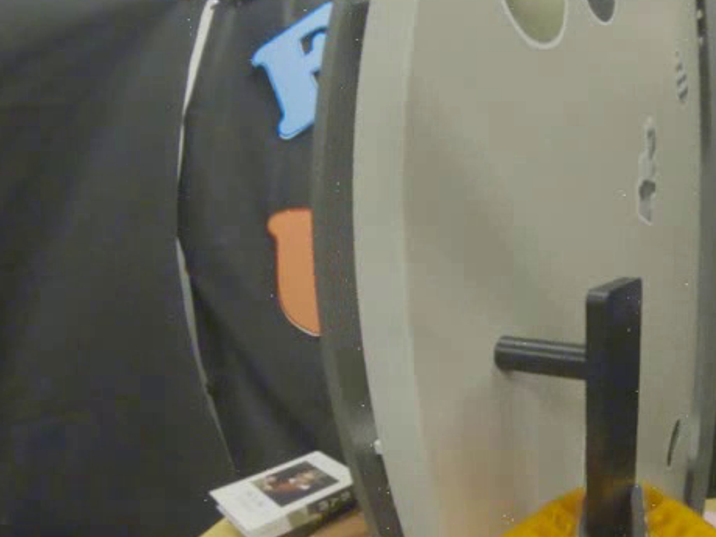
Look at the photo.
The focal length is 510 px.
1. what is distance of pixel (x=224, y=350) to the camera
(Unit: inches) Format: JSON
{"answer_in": 51.3}
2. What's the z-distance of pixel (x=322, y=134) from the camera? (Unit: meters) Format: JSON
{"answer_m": 0.521}
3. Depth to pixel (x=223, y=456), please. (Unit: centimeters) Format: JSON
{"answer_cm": 131.5}
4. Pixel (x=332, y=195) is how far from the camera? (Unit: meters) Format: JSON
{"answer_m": 0.527}
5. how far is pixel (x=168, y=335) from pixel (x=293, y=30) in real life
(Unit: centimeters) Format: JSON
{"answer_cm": 91.3}
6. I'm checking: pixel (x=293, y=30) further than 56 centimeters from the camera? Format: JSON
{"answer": true}
